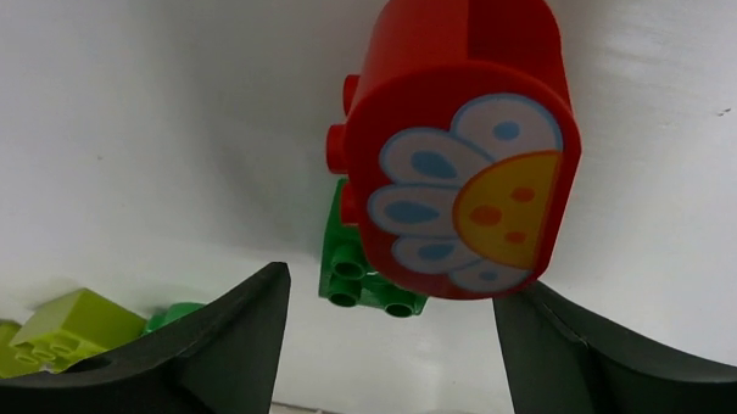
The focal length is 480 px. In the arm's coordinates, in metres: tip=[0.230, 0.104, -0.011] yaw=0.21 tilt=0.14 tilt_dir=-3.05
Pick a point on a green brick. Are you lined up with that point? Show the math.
Green brick: at (77, 326)
Spot straight below the gripper: (389, 269)
Error right in the image ≈ -0.128 m
Error up in the image ≈ -0.054 m
Image right, in the arm's axes = (cos(yaw), sin(yaw)) = (cos(0.21), sin(0.21)) = (0.978, 0.208)
Image up, in the arm's axes = (-sin(yaw), cos(yaw)) = (-0.208, 0.978)
Move = error right × image right + error up × image up = -0.128 × (0.978, 0.208) + (-0.054) × (-0.208, 0.978) = (-0.114, -0.079) m
New position = tip + move = (0.230, 0.104) + (-0.114, -0.079) = (0.116, 0.025) m
Length of the move = √((-0.114)² + (-0.079)²) = 0.139 m
Lined up (within 0.02 m)? 0.139 ≥ 0.02, so no
